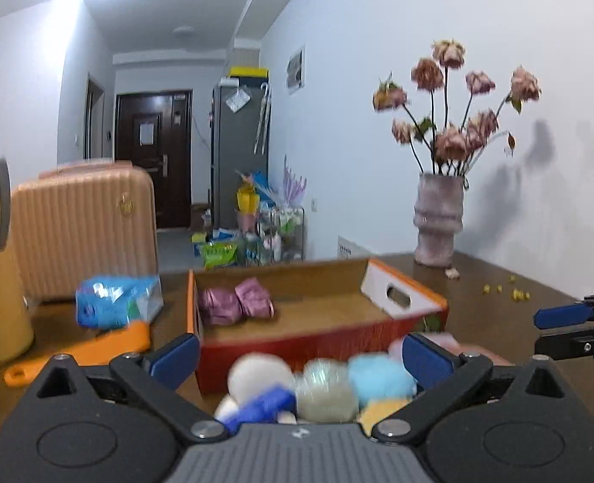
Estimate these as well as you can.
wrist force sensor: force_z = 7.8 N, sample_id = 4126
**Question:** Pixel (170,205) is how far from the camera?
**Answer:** 14.8 feet

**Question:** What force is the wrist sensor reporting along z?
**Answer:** The wrist sensor reports a z force of 7.8 N.

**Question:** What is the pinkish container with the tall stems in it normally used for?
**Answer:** Holding flowers

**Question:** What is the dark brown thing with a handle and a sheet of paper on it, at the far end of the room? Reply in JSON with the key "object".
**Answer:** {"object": "door"}

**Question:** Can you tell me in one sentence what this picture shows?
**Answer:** A robot's black gripper is in front of a table with an open box, a pile of colourful soft-looking items and a vase of dried-looking flowers, with a dark door in the background of the home.

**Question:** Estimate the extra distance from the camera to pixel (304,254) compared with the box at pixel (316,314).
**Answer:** 6.0 feet

